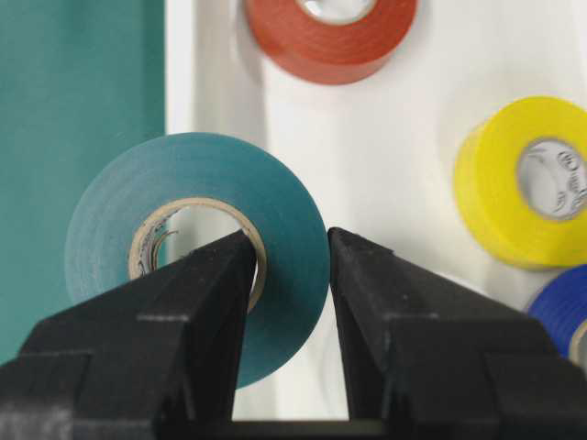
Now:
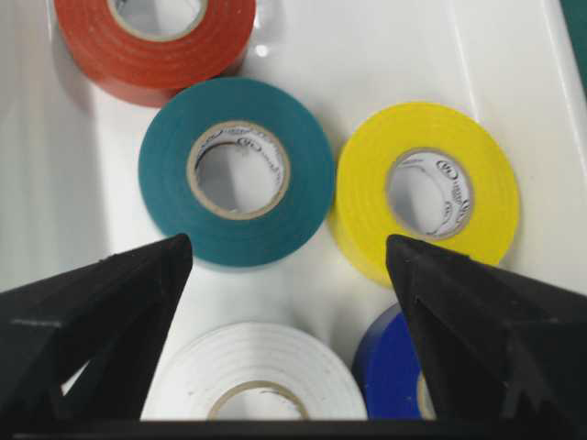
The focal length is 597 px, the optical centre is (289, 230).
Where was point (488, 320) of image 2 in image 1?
on the gripper
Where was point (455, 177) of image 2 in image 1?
[574, 168]
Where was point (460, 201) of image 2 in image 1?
[577, 190]
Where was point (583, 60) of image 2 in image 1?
out of view
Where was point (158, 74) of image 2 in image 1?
[331, 53]
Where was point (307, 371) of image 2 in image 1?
hidden
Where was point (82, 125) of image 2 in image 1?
[255, 91]
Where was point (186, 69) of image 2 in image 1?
[354, 51]
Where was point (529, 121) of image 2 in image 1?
out of view
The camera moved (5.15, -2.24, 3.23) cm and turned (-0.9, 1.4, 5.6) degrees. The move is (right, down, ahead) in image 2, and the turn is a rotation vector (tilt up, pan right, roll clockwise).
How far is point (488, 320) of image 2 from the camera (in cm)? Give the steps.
In image 1: it moves with the camera, so can't triangulate
Depth by eye ≈ 9.3 cm
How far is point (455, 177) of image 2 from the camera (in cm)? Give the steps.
In image 1: (574, 168)
Lens distortion: small
Without the rotation = (574, 168) rotated by (0.9, -1.4, -5.6) degrees = (549, 133)
Disparity in x = 549 - 455 = 94 px
Pixels from centre = 549 - 289 = 260 px
Depth = (focal length · move right - pixels from centre · move ahead) / disparity = (597 · 5.15 - 260 · 3.23) / 94 = (3074.55 - 839.8) / 94 = 2234.75 / 94 = 23.8 cm
